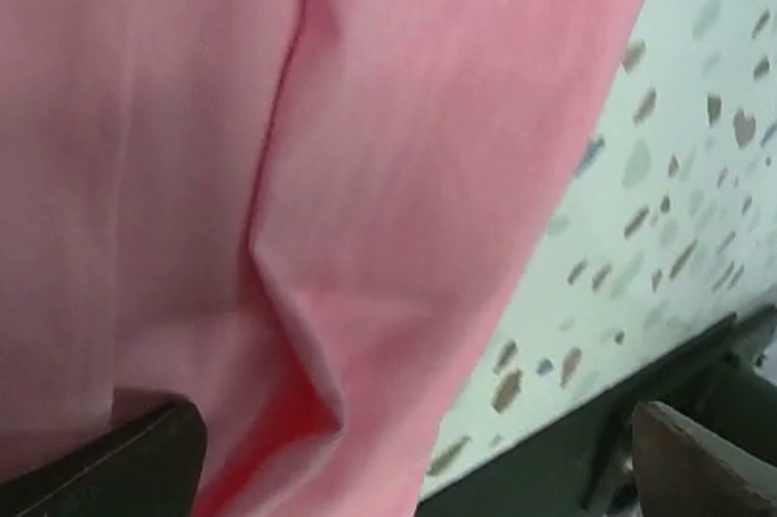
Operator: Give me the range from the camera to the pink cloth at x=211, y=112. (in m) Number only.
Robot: 0.110
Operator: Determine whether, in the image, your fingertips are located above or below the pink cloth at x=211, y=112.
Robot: below
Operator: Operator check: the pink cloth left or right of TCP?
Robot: left
